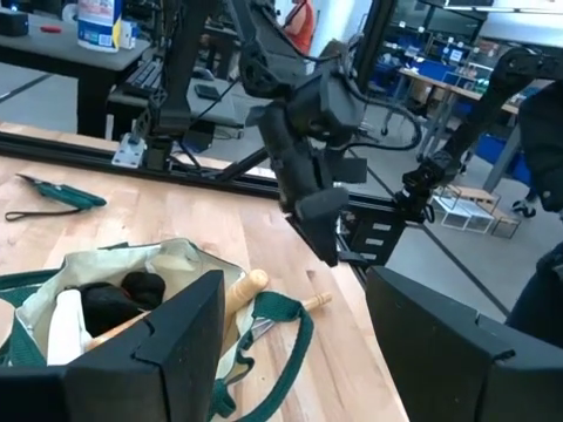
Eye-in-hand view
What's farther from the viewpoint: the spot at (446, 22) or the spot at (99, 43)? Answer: the spot at (446, 22)
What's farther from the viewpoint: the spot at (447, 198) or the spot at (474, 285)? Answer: the spot at (447, 198)
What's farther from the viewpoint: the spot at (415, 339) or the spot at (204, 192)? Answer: the spot at (204, 192)
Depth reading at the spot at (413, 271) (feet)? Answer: 8.3 feet
